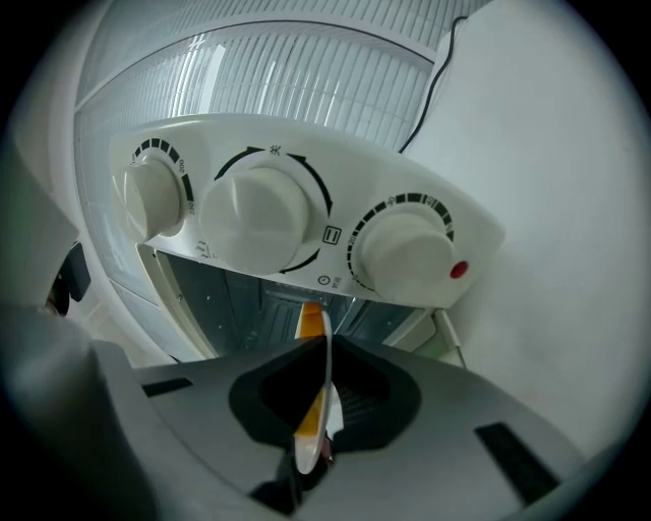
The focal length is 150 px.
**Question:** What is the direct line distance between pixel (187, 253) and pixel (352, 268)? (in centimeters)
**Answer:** 8.7 centimeters

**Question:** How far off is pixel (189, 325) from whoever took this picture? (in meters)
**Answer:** 0.128 meters

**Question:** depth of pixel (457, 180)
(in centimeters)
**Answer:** 12.5 centimeters

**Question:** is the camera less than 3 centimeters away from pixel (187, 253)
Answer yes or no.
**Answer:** no

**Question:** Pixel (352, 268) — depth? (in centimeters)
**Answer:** 6.7 centimeters

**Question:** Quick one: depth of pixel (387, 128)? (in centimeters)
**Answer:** 23.9 centimeters

